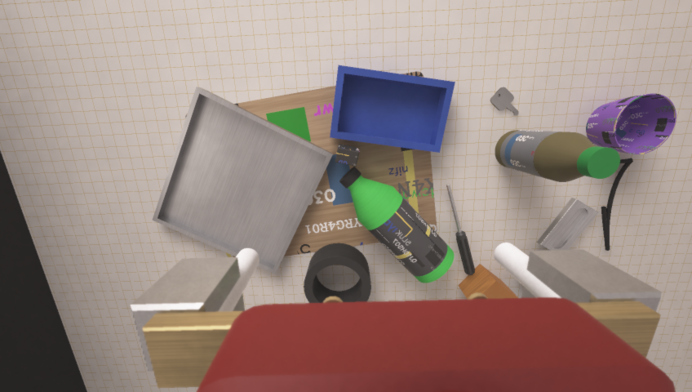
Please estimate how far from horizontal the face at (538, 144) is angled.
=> around 90°
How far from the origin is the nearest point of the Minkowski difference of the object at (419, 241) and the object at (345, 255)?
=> around 0.043 m
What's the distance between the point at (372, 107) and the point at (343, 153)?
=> around 0.090 m
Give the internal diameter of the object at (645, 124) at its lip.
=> around 0.072 m
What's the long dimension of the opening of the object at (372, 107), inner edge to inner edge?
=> around 0.134 m
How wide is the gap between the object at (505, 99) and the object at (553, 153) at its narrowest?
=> around 0.021 m
